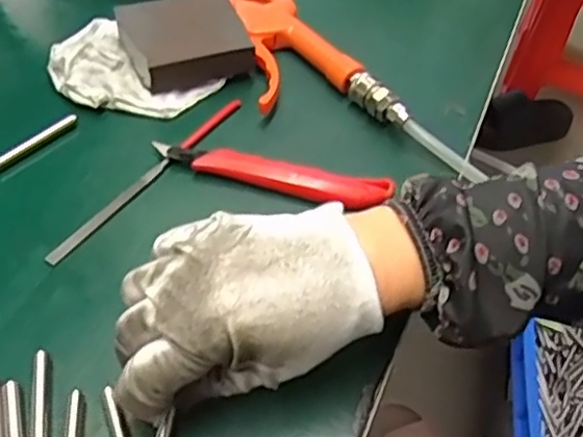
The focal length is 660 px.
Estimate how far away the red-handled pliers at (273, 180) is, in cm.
40.5
